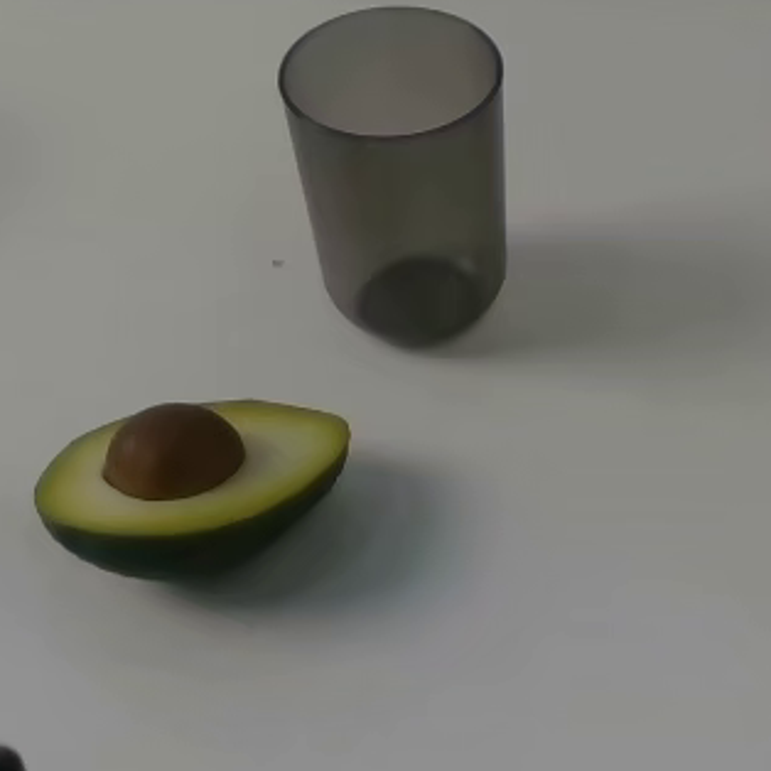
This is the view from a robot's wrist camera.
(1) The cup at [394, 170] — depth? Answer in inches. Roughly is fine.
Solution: 17 inches.
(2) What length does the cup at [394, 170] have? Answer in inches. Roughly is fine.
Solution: 4 inches.
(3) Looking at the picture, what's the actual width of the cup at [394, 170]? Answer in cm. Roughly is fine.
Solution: 6 centimetres.
